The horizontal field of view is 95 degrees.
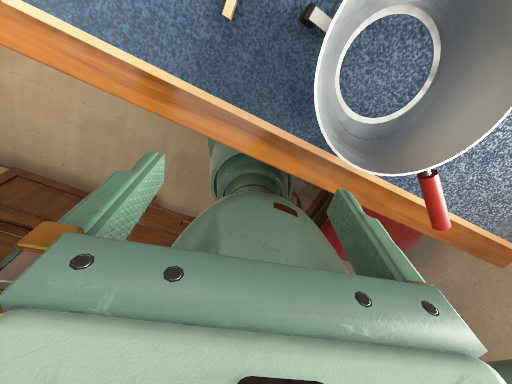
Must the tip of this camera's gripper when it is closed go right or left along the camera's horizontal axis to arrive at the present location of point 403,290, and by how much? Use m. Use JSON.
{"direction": "right", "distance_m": 0.047}

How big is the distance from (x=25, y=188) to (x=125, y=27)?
1278 millimetres

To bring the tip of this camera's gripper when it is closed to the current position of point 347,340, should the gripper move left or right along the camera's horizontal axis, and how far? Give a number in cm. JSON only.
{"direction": "right", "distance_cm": 2.4}

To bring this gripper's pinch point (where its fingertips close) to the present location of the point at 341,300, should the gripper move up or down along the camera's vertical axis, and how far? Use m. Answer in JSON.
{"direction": "down", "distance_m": 0.033}

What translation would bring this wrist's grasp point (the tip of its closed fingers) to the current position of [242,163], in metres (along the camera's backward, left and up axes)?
(-0.610, 0.041, 0.089)

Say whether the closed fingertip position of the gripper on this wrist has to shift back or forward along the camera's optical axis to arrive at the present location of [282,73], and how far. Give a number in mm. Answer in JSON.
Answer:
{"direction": "forward", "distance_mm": 160}

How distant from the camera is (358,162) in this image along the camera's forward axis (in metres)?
0.27

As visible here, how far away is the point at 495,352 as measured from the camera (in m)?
0.76

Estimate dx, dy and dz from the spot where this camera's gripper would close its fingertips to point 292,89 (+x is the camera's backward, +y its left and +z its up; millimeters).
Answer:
(-171, -53, 138)

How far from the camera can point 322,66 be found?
0.720 ft

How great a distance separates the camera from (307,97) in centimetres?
32.9

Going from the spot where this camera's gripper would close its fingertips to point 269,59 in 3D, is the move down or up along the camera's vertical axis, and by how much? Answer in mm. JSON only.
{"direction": "up", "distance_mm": 168}

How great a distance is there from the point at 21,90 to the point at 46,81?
0.479 feet

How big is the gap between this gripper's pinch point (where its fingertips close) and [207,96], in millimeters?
225

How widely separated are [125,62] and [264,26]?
18.8 cm

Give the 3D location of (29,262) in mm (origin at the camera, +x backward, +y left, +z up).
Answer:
(-61, 60, -19)

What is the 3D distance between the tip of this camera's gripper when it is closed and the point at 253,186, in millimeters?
547

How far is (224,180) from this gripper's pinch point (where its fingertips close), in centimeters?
61.3

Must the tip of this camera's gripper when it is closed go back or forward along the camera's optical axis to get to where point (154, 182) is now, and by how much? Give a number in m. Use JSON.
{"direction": "back", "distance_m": 0.023}

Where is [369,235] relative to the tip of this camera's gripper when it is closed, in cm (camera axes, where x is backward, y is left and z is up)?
(3.7, -5.9, -2.6)
